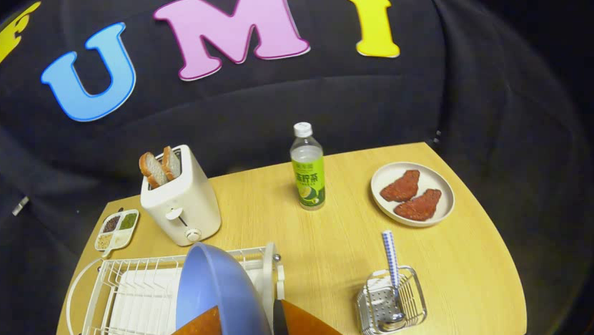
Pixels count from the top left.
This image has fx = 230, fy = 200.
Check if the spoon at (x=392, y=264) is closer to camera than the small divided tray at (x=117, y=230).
yes
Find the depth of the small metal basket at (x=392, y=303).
roughly 0.284 m
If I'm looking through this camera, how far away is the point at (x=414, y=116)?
roughly 0.773 m
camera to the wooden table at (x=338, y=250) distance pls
roughly 0.402 m
